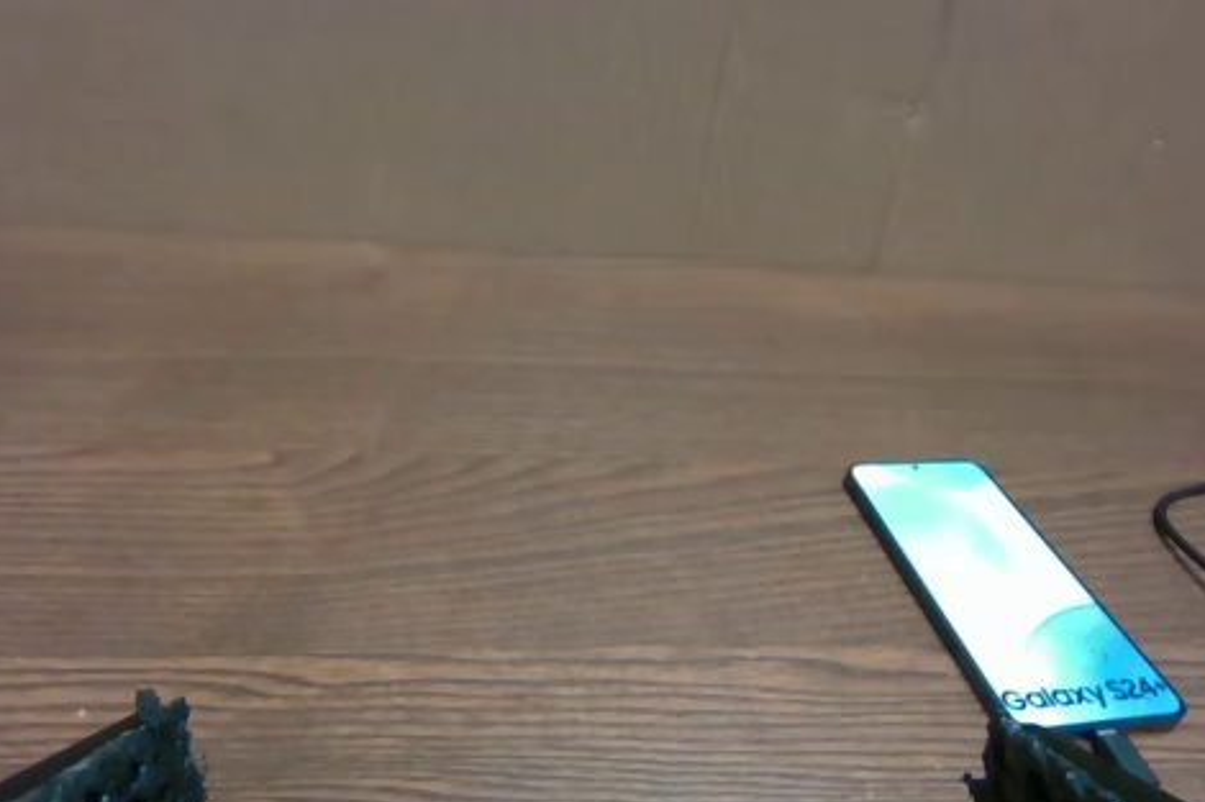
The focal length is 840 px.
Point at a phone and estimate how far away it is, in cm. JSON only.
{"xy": [1060, 670], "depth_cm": 31.8}
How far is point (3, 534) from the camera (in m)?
0.331
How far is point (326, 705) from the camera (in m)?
0.283
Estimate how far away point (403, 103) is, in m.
0.549
